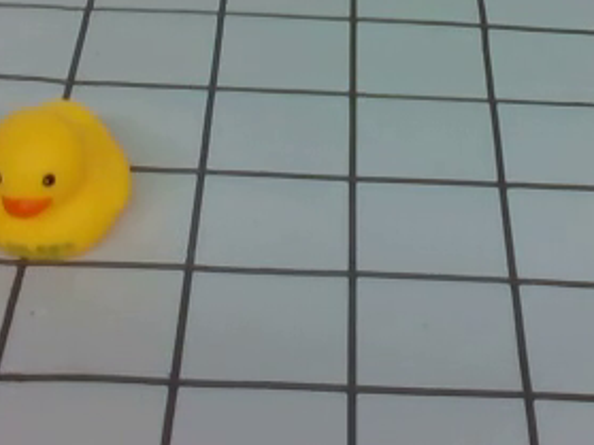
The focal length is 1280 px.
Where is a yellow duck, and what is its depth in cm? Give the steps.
Pixel: (52, 186)
Opposite edges: (4, 250), (94, 115)
Size in pixels = √((94 − 4)² + (250 − 115)²) = 162 px
True size ≈ 4.9 cm
Depth = focal length × true size / size in pixels = 1280 × 4.9 / 162 = 38.7 cm
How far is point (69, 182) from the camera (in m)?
0.365
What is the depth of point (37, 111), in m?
0.380
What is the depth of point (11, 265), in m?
0.380
